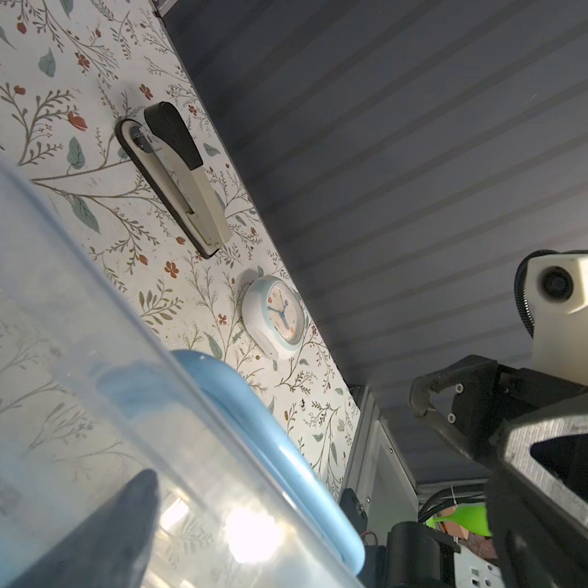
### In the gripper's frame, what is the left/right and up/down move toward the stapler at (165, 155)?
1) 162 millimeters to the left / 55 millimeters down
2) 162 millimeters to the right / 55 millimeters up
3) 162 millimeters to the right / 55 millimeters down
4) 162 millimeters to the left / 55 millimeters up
4)

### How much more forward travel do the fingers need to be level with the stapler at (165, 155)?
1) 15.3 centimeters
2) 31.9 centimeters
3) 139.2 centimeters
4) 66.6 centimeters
2)

